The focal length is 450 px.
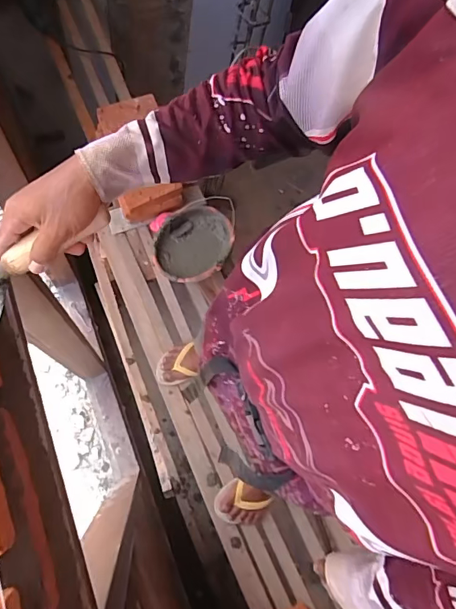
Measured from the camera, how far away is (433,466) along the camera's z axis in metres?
0.243

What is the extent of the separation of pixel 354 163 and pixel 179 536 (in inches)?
105.50

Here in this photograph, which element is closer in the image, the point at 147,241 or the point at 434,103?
the point at 434,103

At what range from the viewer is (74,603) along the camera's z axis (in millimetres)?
494

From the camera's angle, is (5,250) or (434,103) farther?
(5,250)

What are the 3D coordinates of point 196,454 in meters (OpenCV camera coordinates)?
(-0.113, 0.448, 1.453)

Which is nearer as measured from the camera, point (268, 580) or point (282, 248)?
point (282, 248)

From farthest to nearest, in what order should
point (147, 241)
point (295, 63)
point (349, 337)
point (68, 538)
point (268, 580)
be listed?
1. point (147, 241)
2. point (268, 580)
3. point (68, 538)
4. point (295, 63)
5. point (349, 337)

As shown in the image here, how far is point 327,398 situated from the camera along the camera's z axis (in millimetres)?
314

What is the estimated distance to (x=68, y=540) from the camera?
1.694ft

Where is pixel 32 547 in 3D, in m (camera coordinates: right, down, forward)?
(-0.193, 0.230, 0.442)

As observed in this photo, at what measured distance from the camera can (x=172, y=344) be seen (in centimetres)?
154.7

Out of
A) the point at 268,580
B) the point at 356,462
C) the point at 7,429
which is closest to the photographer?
the point at 356,462

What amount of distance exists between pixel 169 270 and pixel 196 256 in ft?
0.328

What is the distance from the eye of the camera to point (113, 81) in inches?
62.24

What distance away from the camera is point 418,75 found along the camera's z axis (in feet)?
0.715

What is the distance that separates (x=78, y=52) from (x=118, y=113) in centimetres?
43.5

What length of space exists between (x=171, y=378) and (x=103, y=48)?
156.3cm

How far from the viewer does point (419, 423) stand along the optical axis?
0.792 feet

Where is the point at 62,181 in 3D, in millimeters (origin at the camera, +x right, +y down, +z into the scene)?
(-158, -118, 394)

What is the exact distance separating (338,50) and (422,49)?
0.095 m

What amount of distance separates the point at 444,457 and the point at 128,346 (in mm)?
1635

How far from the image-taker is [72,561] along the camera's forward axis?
0.510m
